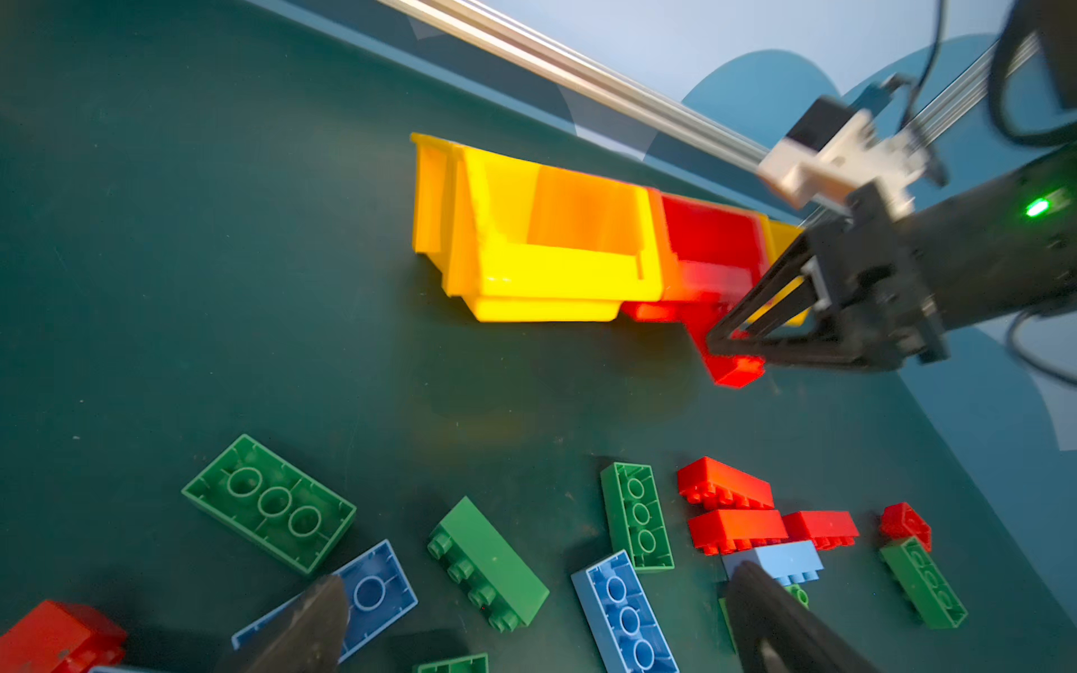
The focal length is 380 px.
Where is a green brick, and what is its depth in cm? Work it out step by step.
Position in the image: (256, 494)
Endpoints: (211, 463), (334, 545)
Size in the image = √((334 - 211)² + (545 - 463)²) = 148 px
Actual size ≈ 6.4 cm
Depth = focal length · actual size / size in the image = 380 · 6.4 / 148 = 16.4 cm
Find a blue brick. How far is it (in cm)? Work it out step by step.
Position in the image: (630, 639)
Endpoints: (593, 635), (651, 610)
Size in the image = √((651 - 593)² + (635 - 610)²) = 63 px
Actual size ≈ 3.7 cm
Depth = focal length · actual size / size in the image = 380 · 3.7 / 63 = 22.3 cm
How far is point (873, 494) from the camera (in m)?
0.397
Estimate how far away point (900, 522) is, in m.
0.361
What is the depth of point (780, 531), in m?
0.281
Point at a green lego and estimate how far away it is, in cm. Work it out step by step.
Position in the image: (630, 492)
Endpoints: (608, 523), (661, 511)
Size in the image = √((661 - 608)² + (523 - 511)²) = 54 px
Actual size ≈ 3.8 cm
Depth = focal length · actual size / size in the image = 380 · 3.8 / 54 = 26.7 cm
